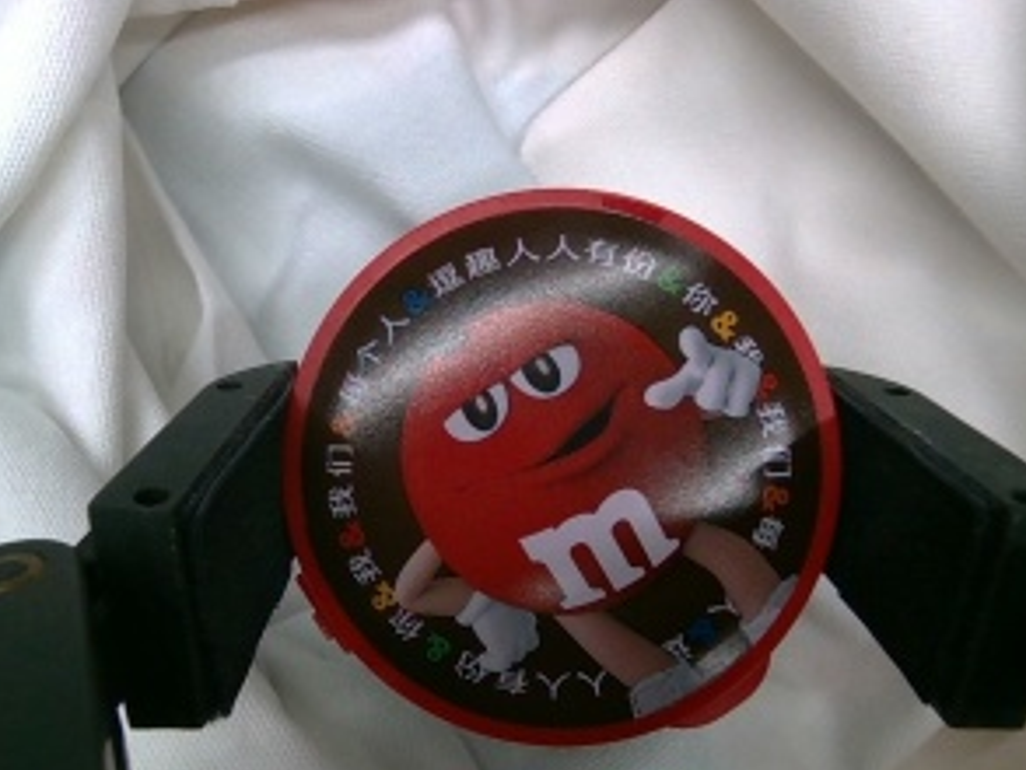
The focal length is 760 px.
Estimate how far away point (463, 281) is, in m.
0.077
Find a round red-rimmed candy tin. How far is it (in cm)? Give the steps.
Position in the image: (562, 460)
Edges: (287, 442), (834, 492)
Apparent span = sqrt((834 - 287)**2 + (492 - 442)**2) = 549 px
Real span ~ 5.7 cm
Distance from the camera = focal length * real span / apparent span = 760 * 5.7 / 549 = 7.9 cm
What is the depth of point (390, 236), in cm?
16.6
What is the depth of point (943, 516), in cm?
7.0
